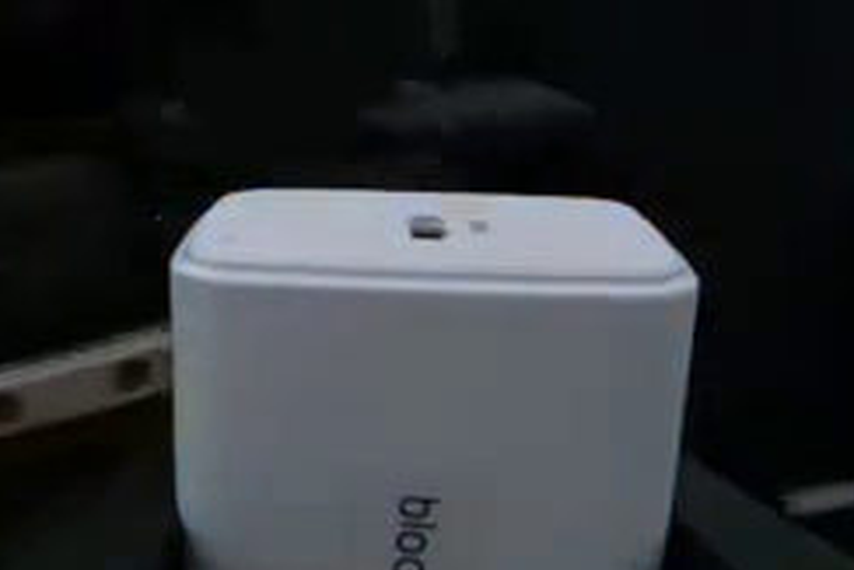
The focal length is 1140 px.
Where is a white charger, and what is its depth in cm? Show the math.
Location: (432, 340)
Edges: (179, 485), (669, 501)
Apparent size = √((669 - 179)² + (501 - 485)²) = 490 px
True size ≈ 3.7 cm
Depth = focal length × true size / apparent size = 1140 × 3.7 / 490 = 8.6 cm
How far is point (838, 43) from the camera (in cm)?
63.8
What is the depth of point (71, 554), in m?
0.081
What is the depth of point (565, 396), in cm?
8.3
